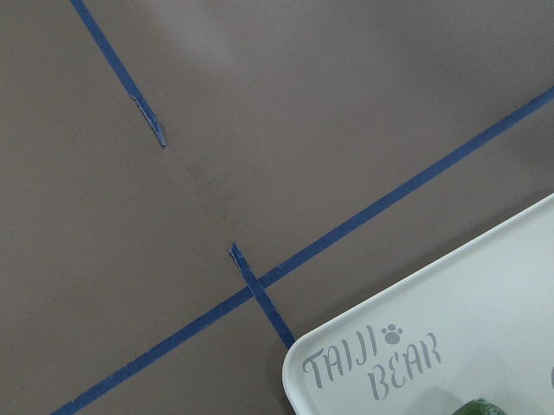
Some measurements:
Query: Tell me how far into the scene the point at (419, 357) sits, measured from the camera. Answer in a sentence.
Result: Relative to the camera, the point at (419, 357) sits at a depth of 319 mm.
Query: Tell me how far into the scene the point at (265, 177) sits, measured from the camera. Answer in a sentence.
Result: Relative to the camera, the point at (265, 177) sits at a depth of 349 mm.
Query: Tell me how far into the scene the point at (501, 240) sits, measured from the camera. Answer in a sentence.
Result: Relative to the camera, the point at (501, 240) sits at a depth of 337 mm.
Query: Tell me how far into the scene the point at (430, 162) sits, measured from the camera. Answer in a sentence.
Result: Relative to the camera, the point at (430, 162) sits at a depth of 352 mm.
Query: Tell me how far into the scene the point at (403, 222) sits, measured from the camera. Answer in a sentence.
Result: Relative to the camera, the point at (403, 222) sits at a depth of 342 mm.
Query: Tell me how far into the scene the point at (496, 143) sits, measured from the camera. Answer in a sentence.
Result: Relative to the camera, the point at (496, 143) sits at a depth of 355 mm.
